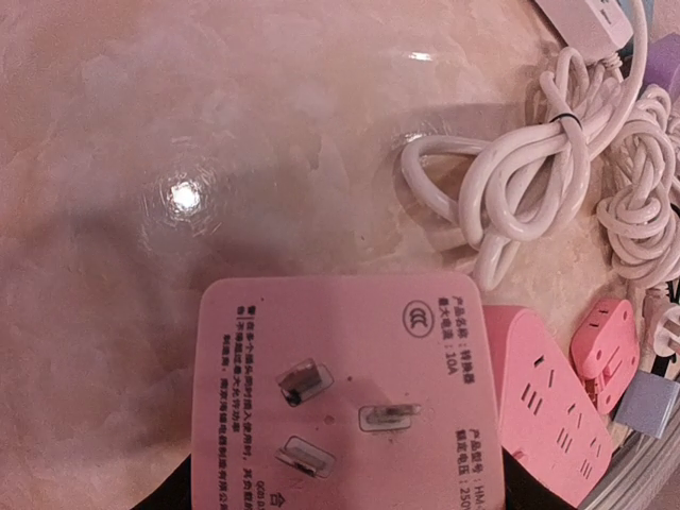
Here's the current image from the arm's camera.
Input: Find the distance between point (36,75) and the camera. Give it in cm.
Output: Approximately 9.7 centimetres
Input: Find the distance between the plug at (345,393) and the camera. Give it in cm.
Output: Approximately 6.6 centimetres
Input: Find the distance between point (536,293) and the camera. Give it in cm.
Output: Approximately 17.4 centimetres
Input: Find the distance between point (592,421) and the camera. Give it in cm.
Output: Approximately 15.4 centimetres
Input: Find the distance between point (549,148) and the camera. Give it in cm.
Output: Approximately 13.8 centimetres
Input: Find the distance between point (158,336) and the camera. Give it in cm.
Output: Approximately 11.7 centimetres
